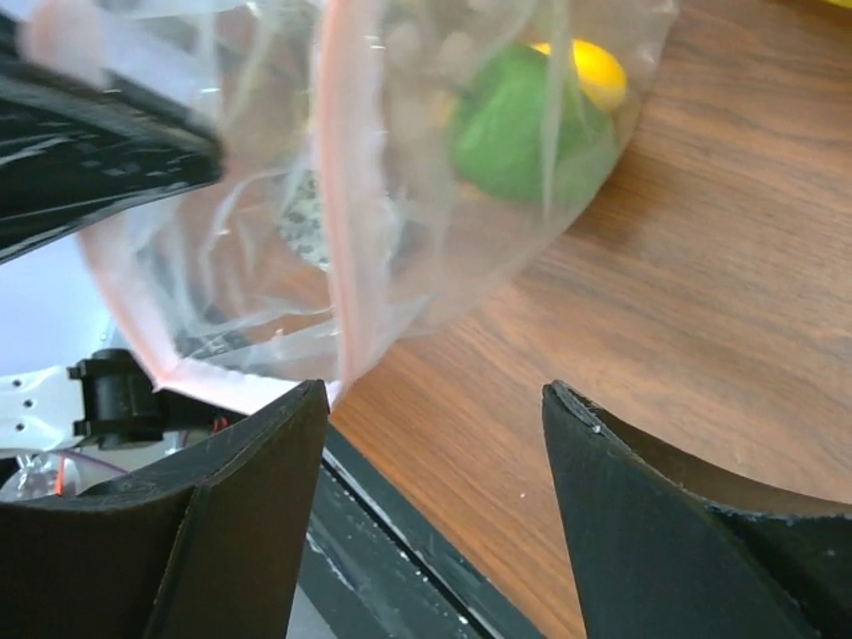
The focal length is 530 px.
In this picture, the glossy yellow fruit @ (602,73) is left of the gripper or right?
Right.
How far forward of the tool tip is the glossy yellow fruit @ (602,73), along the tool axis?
20.7 centimetres.
